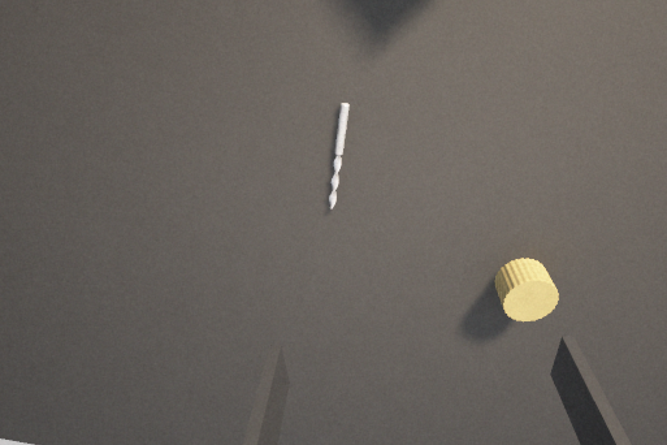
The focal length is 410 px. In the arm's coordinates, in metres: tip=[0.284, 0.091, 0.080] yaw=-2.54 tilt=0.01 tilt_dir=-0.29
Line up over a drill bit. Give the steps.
Drill bit: pixel (338, 150)
Spot straight below the gripper: (402, 191)
Error right in the image ≈ -0.031 m
Error up in the image ≈ 0.025 m
Image right, in the arm's axes = (cos(yaw), sin(yaw)) = (cos(-2.54), sin(-2.54)) = (-0.824, -0.566)
Image up, in the arm's axes = (-sin(yaw), cos(yaw)) = (0.566, -0.824)
Move = error right * image right + error up * image up = -0.031 * (-0.824, -0.566) + 0.025 * (0.566, -0.824) = (0.040, -0.003) m
Target = tip + move = (0.284, 0.091) + (0.040, -0.003) = (0.324, 0.088) m
Distance to move = sqrt(0.040^2 + (-0.003)^2) = 0.040 m
Lined up already (within 0.02 m)? 0.040 >= 0.02, so no
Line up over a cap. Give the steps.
Cap: pixel (525, 290)
Spot straight below the gripper: (402, 191)
Error right in the image ≈ 0.068 m
Error up in the image ≈ -0.054 m
Image right, in the arm's axes = (cos(yaw), sin(yaw)) = (cos(-2.54), sin(-2.54)) = (-0.824, -0.566)
Image up, in the arm's axes = (-sin(yaw), cos(yaw)) = (0.566, -0.824)
Move = error right * image right + error up * image up = 0.068 * (-0.824, -0.566) + (-0.054) * (0.566, -0.824) = (-0.087, 0.006) m
Target = tip + move = (0.284, 0.091) + (-0.087, 0.006) = (0.197, 0.097) m
Distance to move = sqrt((-0.087)^2 + 0.006^2) = 0.087 m
Lined up already (within 0.02 m)? 0.087 >= 0.02, so no
